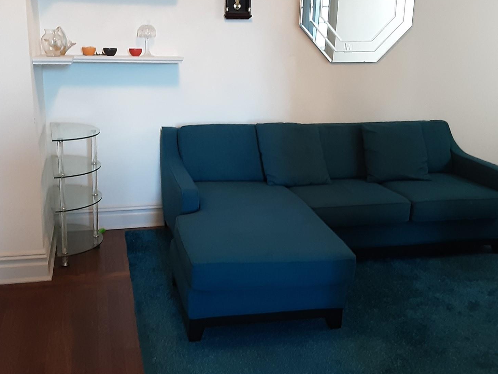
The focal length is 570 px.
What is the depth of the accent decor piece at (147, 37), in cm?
395.0
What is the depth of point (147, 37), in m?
3.881
